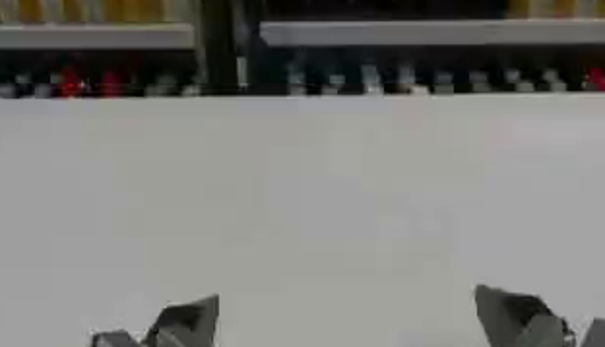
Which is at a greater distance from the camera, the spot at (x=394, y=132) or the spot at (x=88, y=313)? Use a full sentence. Of the spot at (x=394, y=132) and the spot at (x=88, y=313), the one farther from the camera is the spot at (x=394, y=132).
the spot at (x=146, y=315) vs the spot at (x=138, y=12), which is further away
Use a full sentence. Depth comparison of the spot at (x=146, y=315) and the spot at (x=138, y=12): the farther is the spot at (x=138, y=12).
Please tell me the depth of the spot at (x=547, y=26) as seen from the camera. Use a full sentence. From the viewpoint of this photo, the spot at (x=547, y=26) is 105.7 cm away.
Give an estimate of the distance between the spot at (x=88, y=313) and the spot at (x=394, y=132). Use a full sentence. Going straight from the spot at (x=88, y=313) to the spot at (x=394, y=132) covers 30.3 cm.
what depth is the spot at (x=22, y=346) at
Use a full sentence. In this image, the depth of the spot at (x=22, y=346) is roughly 34.8 cm.
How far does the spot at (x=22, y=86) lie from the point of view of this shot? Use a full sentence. The scene depth at the spot at (x=22, y=86) is 129.7 cm.
